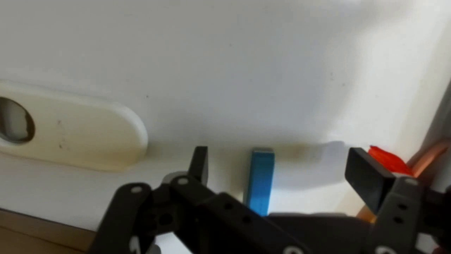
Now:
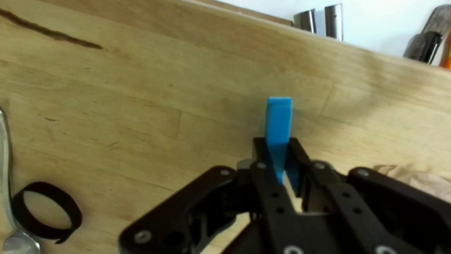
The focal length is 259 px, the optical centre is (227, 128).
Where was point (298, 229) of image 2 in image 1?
on the gripper
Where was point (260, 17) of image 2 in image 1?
[46, 226]
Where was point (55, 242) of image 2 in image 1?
out of view
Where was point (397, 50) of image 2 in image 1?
out of view
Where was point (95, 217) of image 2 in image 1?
out of view
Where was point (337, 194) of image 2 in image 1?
on the gripper
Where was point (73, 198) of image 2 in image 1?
out of view
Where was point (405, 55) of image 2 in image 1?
out of view
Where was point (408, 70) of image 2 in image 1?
out of view
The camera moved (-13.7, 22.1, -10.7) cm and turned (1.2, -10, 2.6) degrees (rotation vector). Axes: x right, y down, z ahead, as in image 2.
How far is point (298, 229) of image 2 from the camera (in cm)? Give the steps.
Same point in image 1: it moves with the camera, so can't triangulate
Estimated depth ≈ 7.8 cm
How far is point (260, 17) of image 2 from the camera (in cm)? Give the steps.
Same point in image 1: (46, 226)
Lens distortion: small
Corrected for the turn = (46, 226) rotated by (-1.2, 10, -2.6) degrees = (110, 229)
Parallax in y = 229 − 17 = 212 px
Pixels from centre = 229 − 128 = 101 px
Depth = (focal length × move down − pixels from centre × move ahead) ÷ parallax = (259 × 22.1 − 101 × (-10.7)) ÷ 212 = (5723.9 − (-1080.7)) ÷ 212 = 6804.6 ÷ 212 = 32.1 cm
